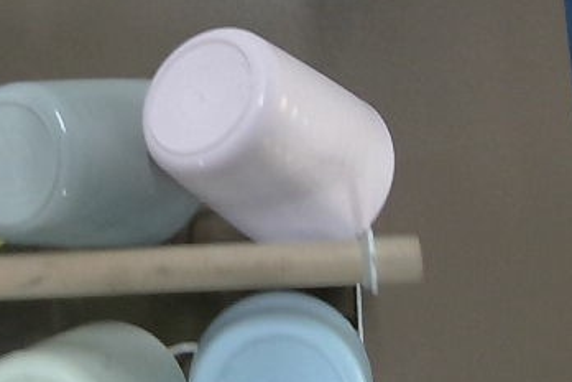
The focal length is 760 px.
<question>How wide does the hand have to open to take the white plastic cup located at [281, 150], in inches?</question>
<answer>2.5in</answer>
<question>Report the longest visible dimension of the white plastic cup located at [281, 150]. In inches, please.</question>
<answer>3.8in</answer>
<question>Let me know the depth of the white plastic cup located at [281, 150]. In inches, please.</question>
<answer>10.2in</answer>
